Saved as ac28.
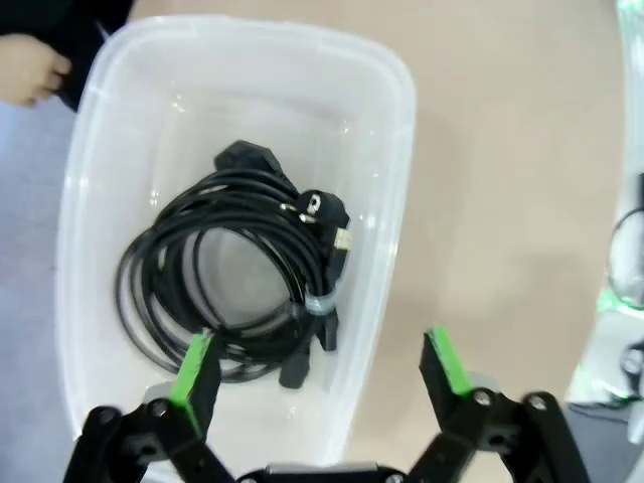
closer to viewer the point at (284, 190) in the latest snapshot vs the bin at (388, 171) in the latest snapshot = bin at (388, 171) in the latest snapshot
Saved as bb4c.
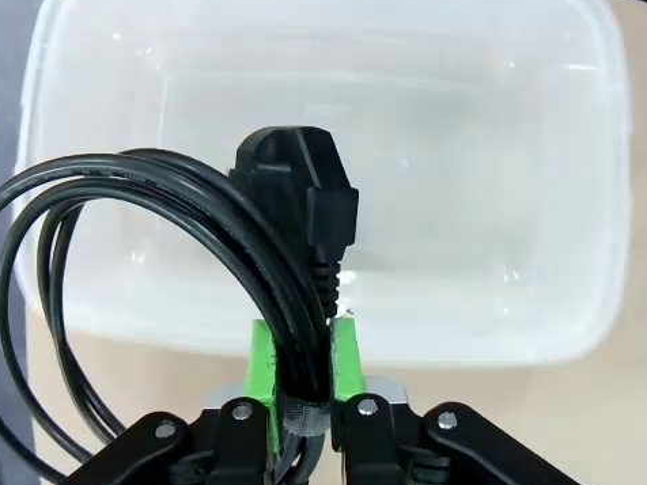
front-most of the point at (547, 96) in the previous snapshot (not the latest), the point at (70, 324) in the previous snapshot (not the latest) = point at (70, 324) in the previous snapshot (not the latest)
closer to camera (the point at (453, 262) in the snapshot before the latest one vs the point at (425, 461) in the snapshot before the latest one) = point at (425, 461) in the snapshot before the latest one
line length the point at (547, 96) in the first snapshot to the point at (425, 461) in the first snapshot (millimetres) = 404
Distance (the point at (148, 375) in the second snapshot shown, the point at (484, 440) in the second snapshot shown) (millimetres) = 320
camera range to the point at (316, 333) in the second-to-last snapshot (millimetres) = 252
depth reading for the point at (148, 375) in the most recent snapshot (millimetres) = 360
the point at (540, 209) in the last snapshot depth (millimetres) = 309
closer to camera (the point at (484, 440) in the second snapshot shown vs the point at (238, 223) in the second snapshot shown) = point at (484, 440) in the second snapshot shown
